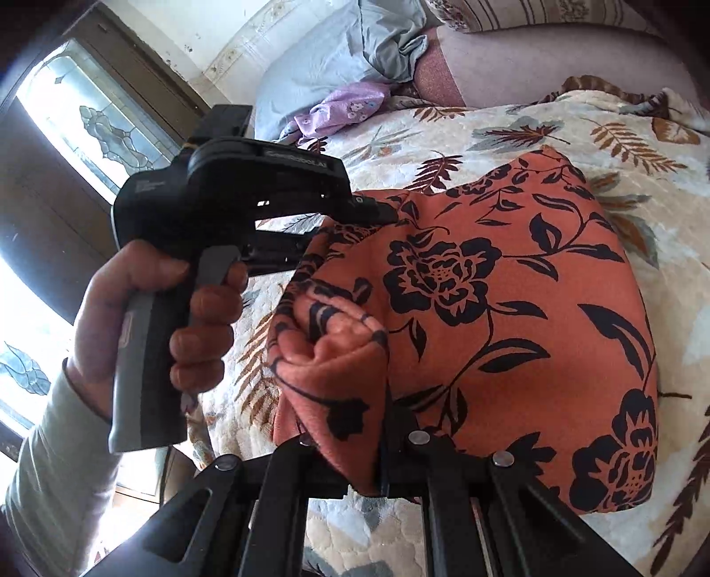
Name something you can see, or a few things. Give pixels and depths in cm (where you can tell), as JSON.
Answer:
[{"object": "grey pillow", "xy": [333, 58]}, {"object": "window", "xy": [67, 133]}, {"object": "purple cloth", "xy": [337, 111], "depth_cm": 46.5}]

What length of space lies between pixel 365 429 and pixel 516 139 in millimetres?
406

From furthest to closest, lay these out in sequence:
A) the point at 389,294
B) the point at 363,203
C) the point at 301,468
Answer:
the point at 363,203, the point at 389,294, the point at 301,468

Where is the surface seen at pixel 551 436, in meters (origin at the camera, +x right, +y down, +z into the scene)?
(0.071, 0.046, 0.075)

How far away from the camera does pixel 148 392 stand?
0.087 m

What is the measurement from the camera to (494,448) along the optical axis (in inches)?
3.29

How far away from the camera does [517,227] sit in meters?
0.137

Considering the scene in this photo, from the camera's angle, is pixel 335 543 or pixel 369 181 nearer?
pixel 335 543

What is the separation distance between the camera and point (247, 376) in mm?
260

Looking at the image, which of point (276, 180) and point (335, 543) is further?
point (335, 543)

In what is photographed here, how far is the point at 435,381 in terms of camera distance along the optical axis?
11.0 centimetres

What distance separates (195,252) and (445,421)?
140 mm

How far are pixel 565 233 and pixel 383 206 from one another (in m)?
0.122

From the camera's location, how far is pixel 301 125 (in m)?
0.544

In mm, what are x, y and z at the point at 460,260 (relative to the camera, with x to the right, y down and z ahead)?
(55, -28, 140)

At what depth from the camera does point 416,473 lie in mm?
66

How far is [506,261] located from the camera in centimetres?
12.7

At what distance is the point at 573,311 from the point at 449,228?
0.300ft
